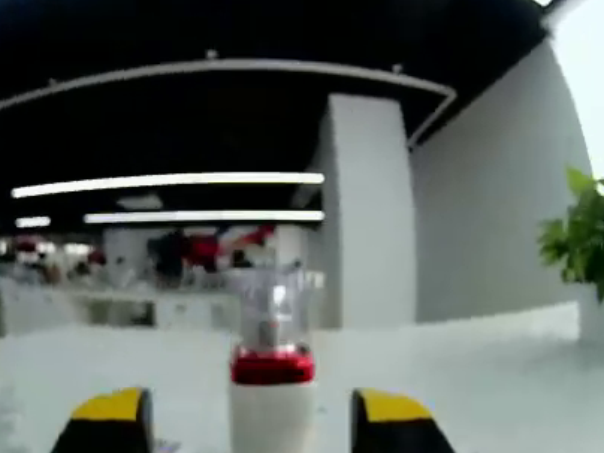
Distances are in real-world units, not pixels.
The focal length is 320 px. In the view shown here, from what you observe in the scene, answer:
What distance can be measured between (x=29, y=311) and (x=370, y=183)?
3241 mm

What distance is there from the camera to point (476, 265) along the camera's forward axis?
2741 mm

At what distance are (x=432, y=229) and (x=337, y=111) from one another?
1.83m

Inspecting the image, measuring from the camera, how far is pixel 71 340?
604 millimetres

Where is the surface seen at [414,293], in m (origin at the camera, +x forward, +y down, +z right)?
(2.650, 0.569, 1.012)

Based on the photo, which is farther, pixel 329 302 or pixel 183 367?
pixel 329 302

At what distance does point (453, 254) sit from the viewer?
3.15m

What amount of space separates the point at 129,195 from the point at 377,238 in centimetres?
398.4

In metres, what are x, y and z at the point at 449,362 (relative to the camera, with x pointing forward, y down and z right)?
(0.512, 0.243, 0.286)

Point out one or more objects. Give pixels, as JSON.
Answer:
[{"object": "white table", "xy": [525, 420]}]

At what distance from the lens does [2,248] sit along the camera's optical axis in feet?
10.87

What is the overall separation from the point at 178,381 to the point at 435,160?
3737 mm

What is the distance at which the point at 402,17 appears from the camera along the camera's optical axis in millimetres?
1939

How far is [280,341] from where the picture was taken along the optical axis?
0.13 meters

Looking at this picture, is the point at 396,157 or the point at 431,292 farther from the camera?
the point at 431,292

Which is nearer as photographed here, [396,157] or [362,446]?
[362,446]

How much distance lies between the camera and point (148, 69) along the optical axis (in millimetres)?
2290

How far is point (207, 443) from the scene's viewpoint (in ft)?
0.81
